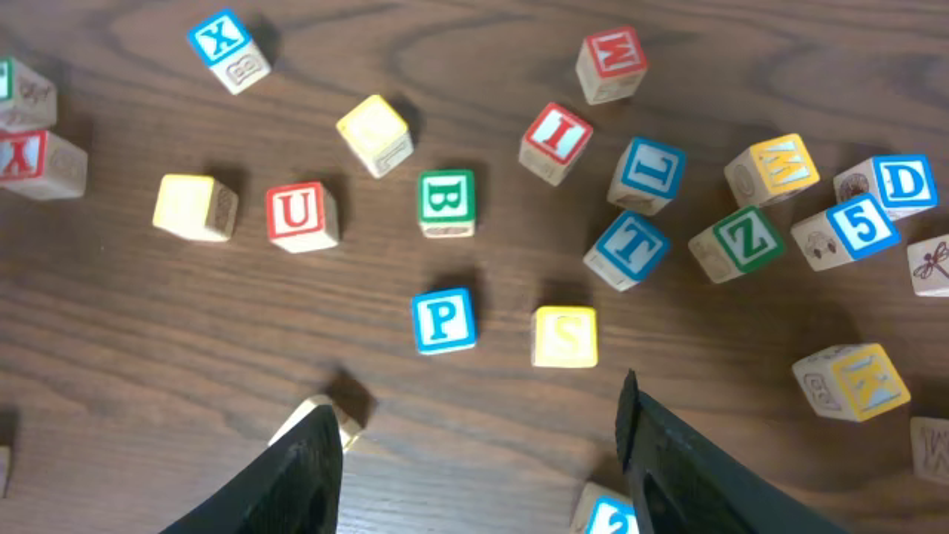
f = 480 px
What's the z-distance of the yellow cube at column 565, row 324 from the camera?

around 24.6 cm

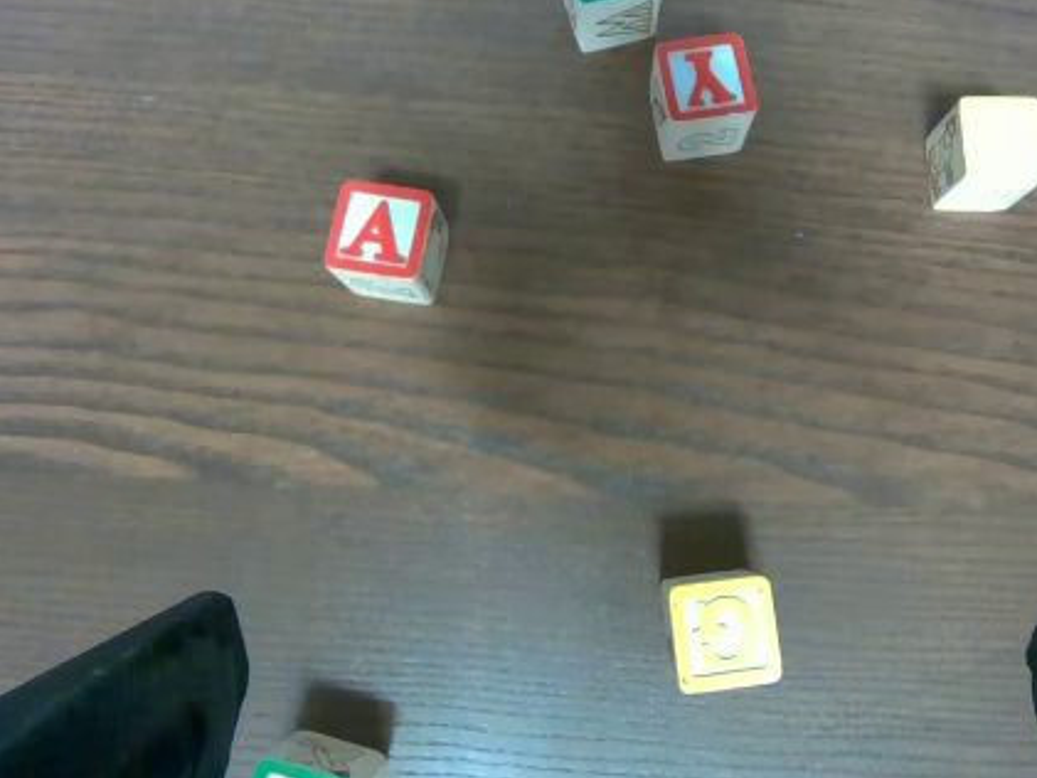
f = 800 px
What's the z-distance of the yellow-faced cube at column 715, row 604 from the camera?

around 23.3 cm

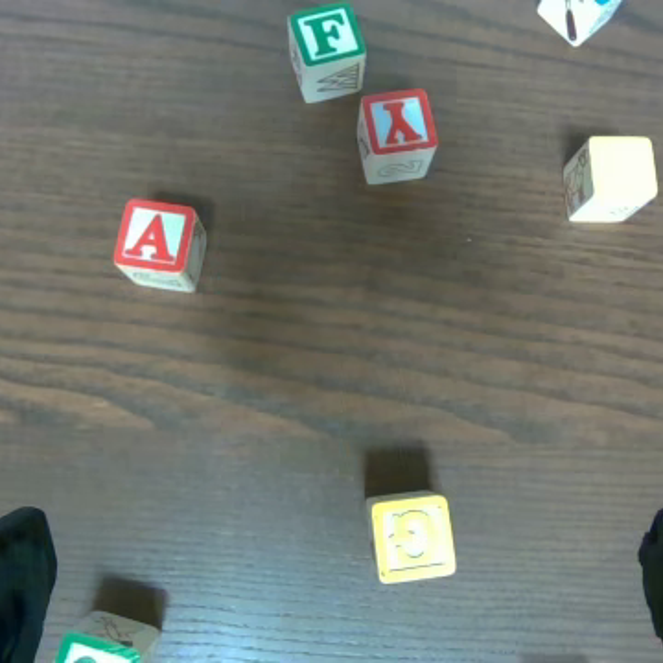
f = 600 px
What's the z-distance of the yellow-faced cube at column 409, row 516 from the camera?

around 23.2 cm

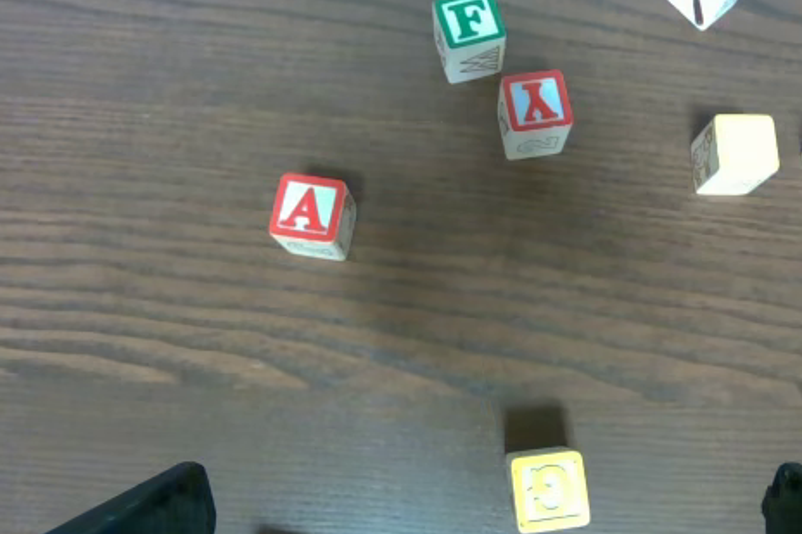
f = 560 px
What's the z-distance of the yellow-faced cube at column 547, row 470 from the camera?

around 23.3 cm

